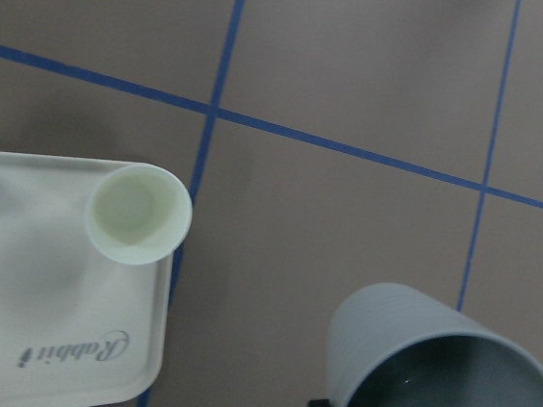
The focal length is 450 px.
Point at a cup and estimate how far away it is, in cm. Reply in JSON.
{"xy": [140, 208], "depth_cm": 40.9}
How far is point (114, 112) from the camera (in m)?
0.404
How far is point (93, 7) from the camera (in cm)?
39.3
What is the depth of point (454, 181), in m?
0.603
